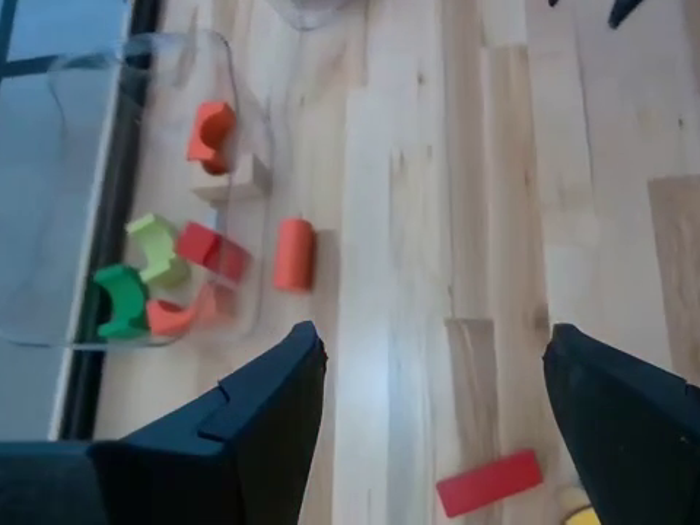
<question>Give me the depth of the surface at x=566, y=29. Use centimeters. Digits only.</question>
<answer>42.5</answer>
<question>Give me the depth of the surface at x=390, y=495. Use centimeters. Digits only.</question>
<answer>36.3</answer>
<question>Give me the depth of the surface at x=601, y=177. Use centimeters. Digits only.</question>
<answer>38.3</answer>
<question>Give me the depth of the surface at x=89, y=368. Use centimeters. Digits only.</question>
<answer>45.1</answer>
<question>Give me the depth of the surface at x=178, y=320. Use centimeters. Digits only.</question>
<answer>41.2</answer>
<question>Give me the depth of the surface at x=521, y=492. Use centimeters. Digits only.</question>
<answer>32.8</answer>
